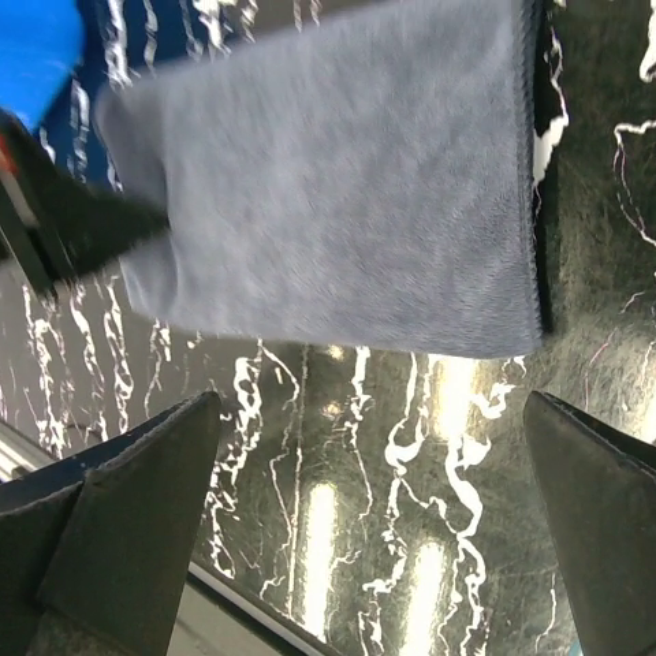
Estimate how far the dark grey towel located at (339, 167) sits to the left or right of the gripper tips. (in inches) To line the gripper up with the dark grey towel located at (339, 167), it needs to move 0.7 inches left.
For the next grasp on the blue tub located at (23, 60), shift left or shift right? To reach the blue tub located at (23, 60), the hand has to go left.
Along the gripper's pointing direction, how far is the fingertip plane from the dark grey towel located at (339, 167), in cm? The axial distance from the jaws to the dark grey towel located at (339, 167) is 18.1 centimeters.
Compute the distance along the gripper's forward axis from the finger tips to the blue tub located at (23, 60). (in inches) Along where the gripper points, the separation between its tips and the blue tub located at (23, 60) is 12.1 inches.
